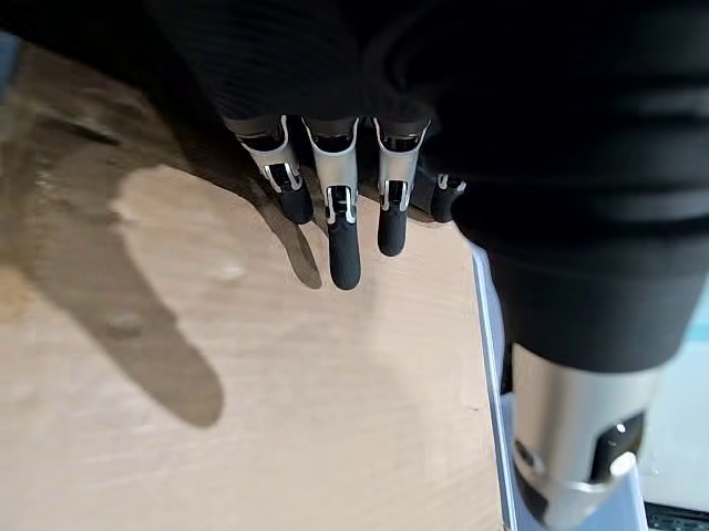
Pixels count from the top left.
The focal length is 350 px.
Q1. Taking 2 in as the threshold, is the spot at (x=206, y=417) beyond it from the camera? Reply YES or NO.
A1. YES

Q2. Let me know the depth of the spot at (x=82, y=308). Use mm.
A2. approx. 90 mm

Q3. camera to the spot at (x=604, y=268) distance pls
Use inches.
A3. approx. 1.9 in

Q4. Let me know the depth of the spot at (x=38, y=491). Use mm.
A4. approx. 81 mm

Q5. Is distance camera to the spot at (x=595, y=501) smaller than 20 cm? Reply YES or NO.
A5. YES

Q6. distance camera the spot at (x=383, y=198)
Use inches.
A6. approx. 6.2 in

